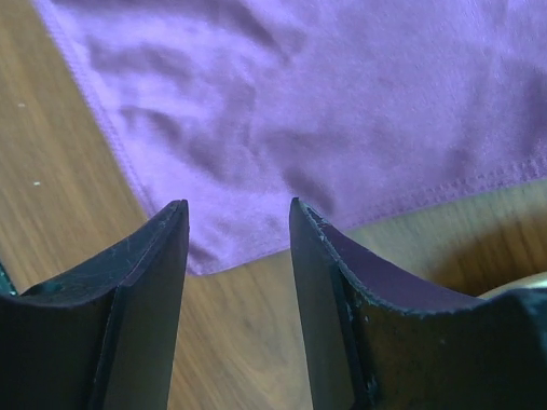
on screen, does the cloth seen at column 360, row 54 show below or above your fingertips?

Above.

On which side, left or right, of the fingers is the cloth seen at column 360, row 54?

Right.

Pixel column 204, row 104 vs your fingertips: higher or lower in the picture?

Higher.

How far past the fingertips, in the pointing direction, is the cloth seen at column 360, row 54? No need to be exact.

About 0.06 m.

